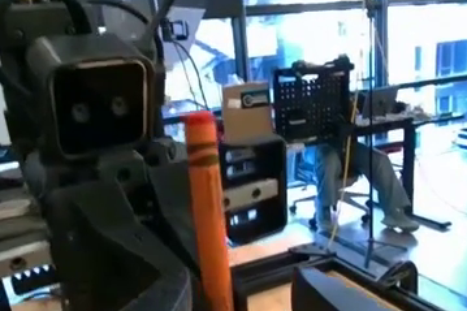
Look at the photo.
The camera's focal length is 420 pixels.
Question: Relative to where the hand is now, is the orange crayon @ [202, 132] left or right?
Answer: It's left for the orange crayon @ [202, 132].

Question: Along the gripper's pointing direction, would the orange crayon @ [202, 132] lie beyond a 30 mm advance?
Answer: no

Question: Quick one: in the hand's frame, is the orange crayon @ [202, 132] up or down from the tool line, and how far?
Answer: 35 mm up relative to the gripper axis.

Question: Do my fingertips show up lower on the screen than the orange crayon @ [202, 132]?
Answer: Yes.

